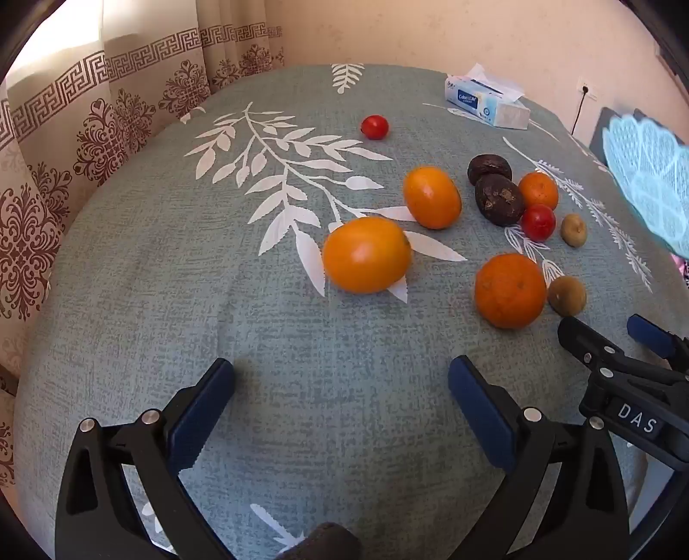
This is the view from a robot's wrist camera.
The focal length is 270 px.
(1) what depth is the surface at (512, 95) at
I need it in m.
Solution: 0.264 m
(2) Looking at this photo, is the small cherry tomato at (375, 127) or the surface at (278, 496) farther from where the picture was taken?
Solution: The small cherry tomato at (375, 127)
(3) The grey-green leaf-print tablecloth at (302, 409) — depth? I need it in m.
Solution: 0.102 m
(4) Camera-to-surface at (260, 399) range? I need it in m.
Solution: 0.104 m
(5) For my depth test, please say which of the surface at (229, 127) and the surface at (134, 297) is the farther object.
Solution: The surface at (229, 127)
